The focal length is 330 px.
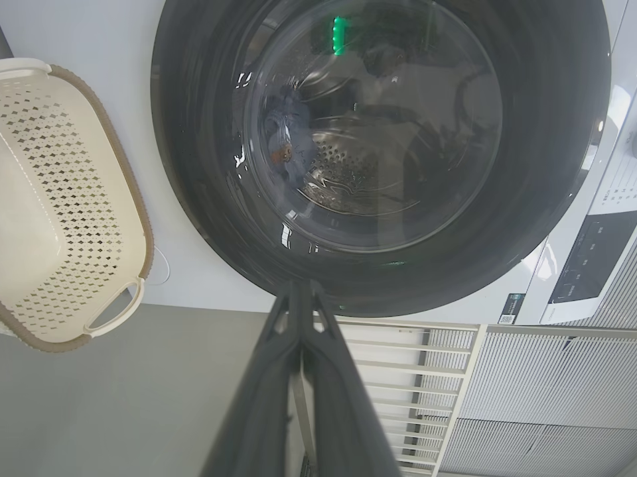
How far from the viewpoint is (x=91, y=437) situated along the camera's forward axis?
0.515 m

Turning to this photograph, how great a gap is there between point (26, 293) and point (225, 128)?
34.3 centimetres

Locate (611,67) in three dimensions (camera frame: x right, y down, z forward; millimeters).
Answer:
(287, -168, 304)

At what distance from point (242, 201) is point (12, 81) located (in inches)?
9.78

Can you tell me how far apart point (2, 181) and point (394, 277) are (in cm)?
51.4

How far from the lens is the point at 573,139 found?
12.30 inches

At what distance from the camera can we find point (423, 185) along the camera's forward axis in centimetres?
40.2

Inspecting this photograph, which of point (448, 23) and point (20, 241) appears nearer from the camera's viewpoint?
point (448, 23)

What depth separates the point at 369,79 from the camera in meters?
0.367

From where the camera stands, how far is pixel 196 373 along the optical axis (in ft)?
2.830

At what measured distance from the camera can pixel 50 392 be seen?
1.450ft

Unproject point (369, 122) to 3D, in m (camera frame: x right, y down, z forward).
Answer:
(0.062, -0.141, 0.390)

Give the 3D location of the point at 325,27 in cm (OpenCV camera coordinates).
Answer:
(0.8, -22.2, 33.0)

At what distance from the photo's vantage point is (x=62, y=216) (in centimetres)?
44.0

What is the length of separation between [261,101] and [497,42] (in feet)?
0.836

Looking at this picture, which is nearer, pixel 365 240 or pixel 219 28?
pixel 219 28

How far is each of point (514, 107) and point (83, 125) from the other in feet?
1.612

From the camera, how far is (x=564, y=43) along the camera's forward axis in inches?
10.82

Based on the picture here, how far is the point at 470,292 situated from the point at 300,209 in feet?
0.813

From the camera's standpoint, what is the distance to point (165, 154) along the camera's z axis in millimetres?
368
